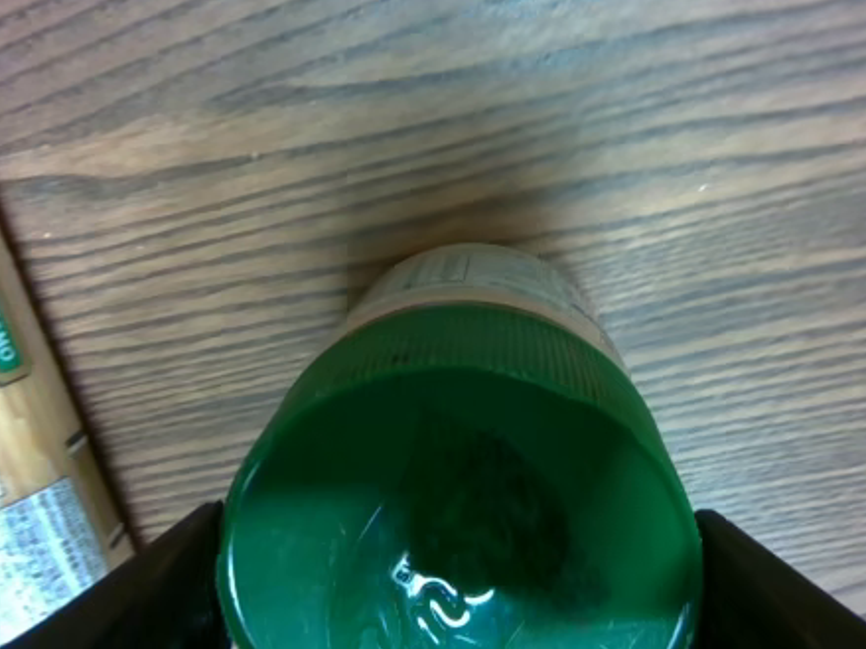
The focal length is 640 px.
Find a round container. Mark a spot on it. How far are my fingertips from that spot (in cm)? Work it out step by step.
Where the fingertips would meet: pixel (466, 542), depth ≈ 9.5 cm
Round container: pixel (462, 529), depth ≈ 7.7 cm
Ahead = object depth − fingertip depth = 7.7 − 9.5 = -1.8 cm
Right of the fingertips ≈ 0.0 cm
Down from the fingertips ≈ -0.8 cm
Straight-line distance = √(ahead² + right² + down²) = √((-1.8)² + 0.0² + (-0.8)²) = 2.0 cm
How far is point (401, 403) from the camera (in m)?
0.075
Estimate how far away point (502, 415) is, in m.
0.075
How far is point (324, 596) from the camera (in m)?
0.079
